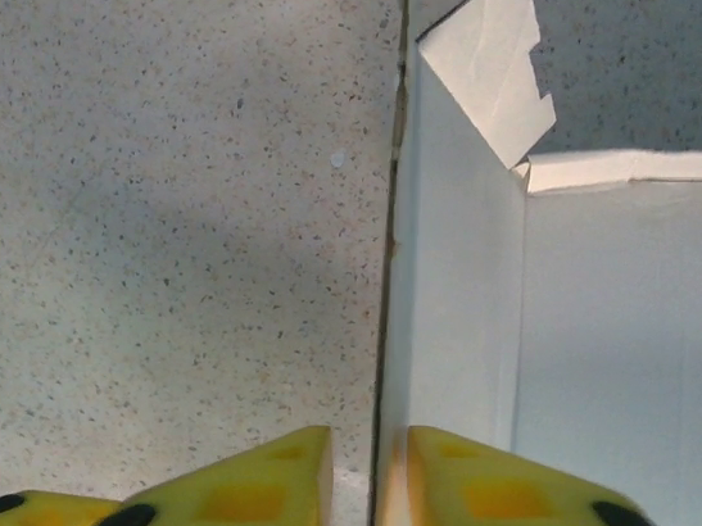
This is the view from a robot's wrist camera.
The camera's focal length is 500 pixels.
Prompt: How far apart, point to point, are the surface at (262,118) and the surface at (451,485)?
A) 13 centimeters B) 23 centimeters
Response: B) 23 centimeters

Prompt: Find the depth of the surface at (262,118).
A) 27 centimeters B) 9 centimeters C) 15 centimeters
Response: A) 27 centimeters

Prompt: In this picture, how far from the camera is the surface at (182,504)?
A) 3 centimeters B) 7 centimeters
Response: B) 7 centimeters

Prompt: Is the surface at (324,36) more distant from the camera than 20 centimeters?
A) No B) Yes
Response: B) Yes

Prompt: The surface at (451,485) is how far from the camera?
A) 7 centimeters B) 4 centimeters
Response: A) 7 centimeters

